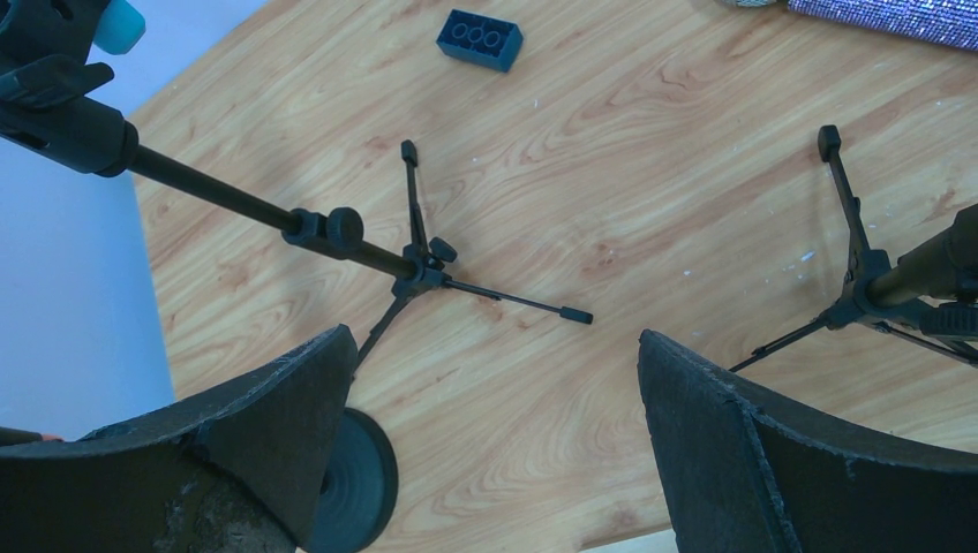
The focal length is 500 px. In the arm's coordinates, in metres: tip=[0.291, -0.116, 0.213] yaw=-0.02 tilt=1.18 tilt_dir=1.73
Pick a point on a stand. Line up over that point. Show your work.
Stand: pixel (935, 273)
Spot straight below the gripper: (610, 377)
Gap right in the picture ~ 0.129 m
Gap up in the picture ~ 0.022 m
Picture right, in the arm's axes = (cos(yaw), sin(yaw)) = (cos(-0.02), sin(-0.02)) = (1.000, -0.020)
Picture up, in the arm's axes = (-sin(yaw), cos(yaw)) = (0.020, 1.000)
Move = gap right * picture right + gap up * picture up = 0.129 * (1.000, -0.020) + 0.022 * (0.020, 1.000) = (0.129, 0.019) m
Goal = tip + move = (0.291, -0.116) + (0.129, 0.019) = (0.420, -0.097) m
Distance to move = sqrt(0.129**2 + 0.019**2) = 0.130 m
Lined up already (within 0.02 m)? 0.130 >= 0.02, so no
